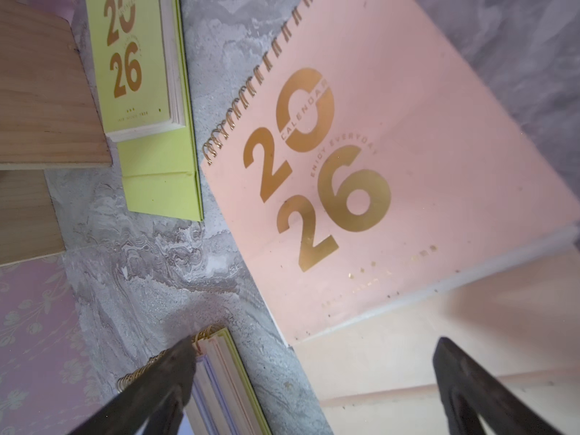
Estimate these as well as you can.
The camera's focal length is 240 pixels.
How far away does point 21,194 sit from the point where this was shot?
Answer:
The camera is 22.2 in from point 21,194.
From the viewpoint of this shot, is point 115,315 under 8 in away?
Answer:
No
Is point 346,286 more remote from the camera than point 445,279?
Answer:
Yes
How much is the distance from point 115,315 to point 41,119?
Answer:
Around 11.2 in, point to point.
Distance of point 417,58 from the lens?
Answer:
Depth: 3.5 in.
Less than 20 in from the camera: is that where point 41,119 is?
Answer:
Yes
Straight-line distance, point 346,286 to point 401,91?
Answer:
Straight line: 3.5 in.
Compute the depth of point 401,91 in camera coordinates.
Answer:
3.7 in.
